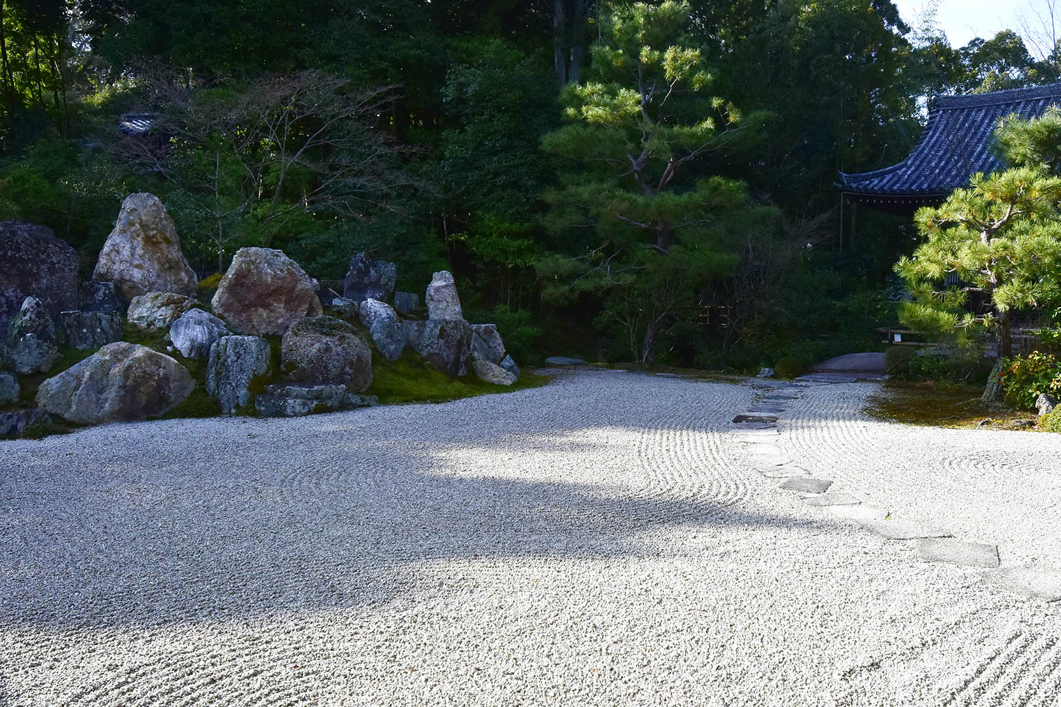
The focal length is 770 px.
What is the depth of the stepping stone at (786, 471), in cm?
485.5
